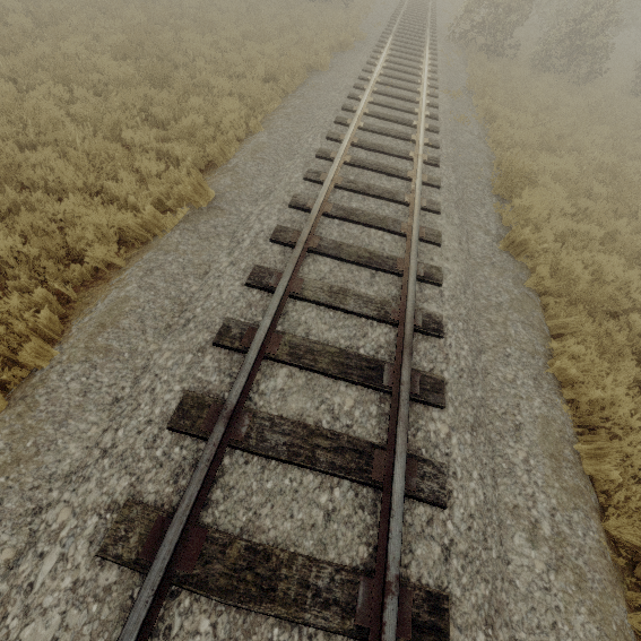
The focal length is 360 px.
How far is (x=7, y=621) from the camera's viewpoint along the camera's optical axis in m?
2.16

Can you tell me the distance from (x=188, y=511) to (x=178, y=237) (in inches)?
150

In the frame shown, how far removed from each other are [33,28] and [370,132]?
11.0 meters

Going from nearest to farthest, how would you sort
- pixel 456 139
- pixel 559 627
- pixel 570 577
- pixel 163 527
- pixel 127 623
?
pixel 127 623, pixel 163 527, pixel 559 627, pixel 570 577, pixel 456 139

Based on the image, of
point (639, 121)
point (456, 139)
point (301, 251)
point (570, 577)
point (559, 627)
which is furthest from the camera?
point (639, 121)

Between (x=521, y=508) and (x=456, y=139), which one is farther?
(x=456, y=139)

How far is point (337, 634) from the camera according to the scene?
236cm

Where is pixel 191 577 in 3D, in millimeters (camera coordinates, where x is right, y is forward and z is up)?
(-886, 2395, -1765)

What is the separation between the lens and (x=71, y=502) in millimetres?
2679

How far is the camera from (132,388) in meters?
3.47

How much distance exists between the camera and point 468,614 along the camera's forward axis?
258 centimetres

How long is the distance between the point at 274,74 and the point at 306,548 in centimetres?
1230

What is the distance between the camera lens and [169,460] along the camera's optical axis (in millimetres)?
2933

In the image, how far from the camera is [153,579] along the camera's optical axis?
2.22 metres

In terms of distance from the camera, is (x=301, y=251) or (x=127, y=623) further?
(x=301, y=251)

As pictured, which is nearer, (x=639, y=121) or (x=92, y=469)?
(x=92, y=469)

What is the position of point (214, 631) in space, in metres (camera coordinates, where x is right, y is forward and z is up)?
(-0.69, 2.26, -2.03)

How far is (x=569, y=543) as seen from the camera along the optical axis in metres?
3.19

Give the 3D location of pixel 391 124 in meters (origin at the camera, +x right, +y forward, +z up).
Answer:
(1.73, 9.12, 4.78)

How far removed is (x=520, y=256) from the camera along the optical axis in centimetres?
621

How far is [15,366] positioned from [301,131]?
7.23 metres

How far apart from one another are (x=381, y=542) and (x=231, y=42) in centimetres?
1555

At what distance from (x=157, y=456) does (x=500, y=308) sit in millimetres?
4725
